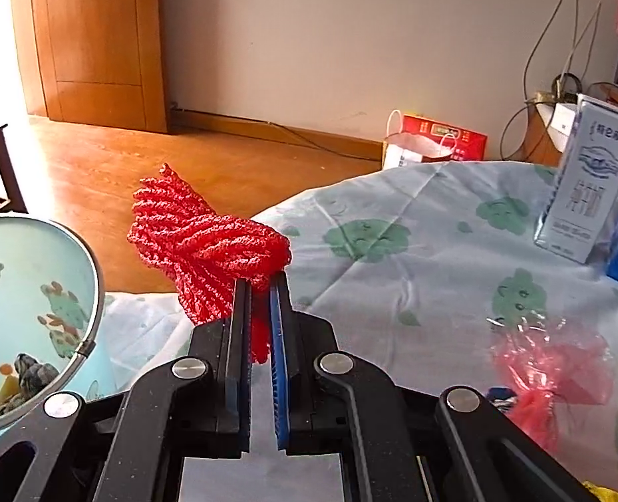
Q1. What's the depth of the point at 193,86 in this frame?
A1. Close to 174.9 cm.

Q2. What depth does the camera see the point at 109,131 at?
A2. Estimated at 177.6 cm.

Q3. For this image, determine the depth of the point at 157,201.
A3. 17.6 cm or so.

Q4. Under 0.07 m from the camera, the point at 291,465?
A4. no

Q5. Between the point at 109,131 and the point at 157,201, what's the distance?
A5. Roughly 191.7 cm.

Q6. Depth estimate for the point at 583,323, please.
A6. Close to 25.4 cm.

